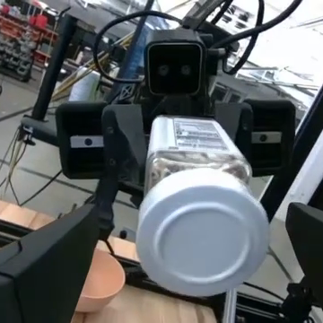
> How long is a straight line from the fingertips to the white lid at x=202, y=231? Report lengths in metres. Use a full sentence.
The distance from the fingertips to the white lid at x=202, y=231 is 0.017 metres.
